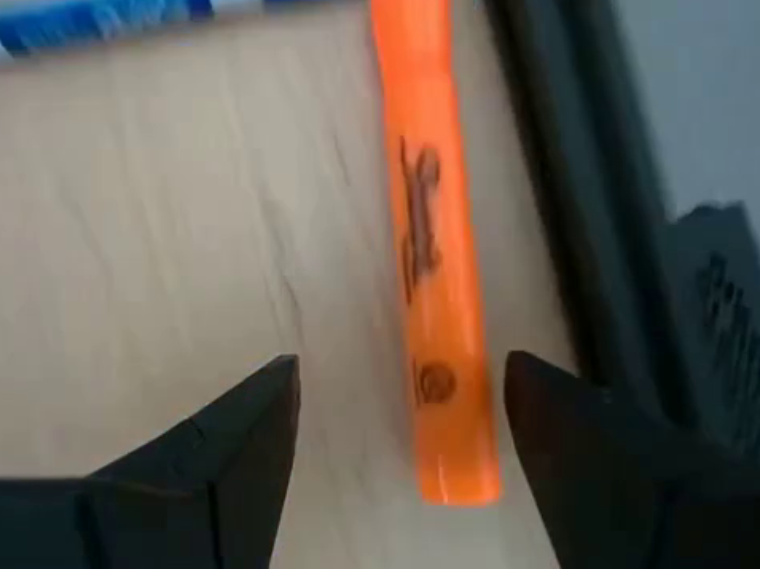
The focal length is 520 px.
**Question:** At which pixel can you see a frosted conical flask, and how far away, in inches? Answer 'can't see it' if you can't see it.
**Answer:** can't see it

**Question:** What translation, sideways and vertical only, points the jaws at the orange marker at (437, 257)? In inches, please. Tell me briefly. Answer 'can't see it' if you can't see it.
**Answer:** It needs 0.4 inches right and 0.8 inches up.

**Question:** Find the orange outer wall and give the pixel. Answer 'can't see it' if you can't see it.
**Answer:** can't see it

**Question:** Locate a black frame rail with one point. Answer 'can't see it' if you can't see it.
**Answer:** (585, 235)

